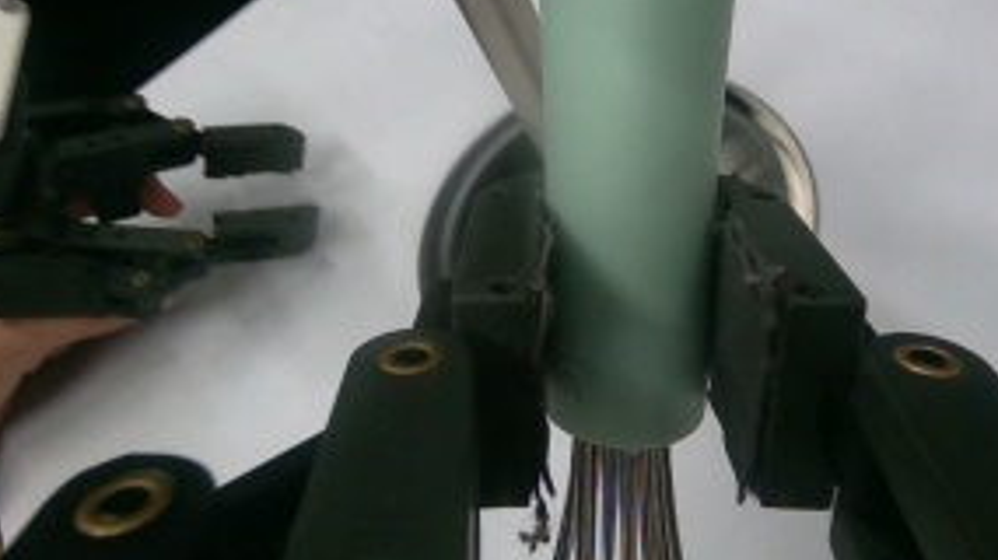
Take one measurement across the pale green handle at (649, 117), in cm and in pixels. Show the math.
Physical size ≈ 2.0 cm
Edge pixels: (548, 117), (719, 117)
Size in the image = 719 - 548 = 171 px
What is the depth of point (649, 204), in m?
0.09
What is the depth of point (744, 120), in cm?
27.9
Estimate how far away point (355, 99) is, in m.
0.37
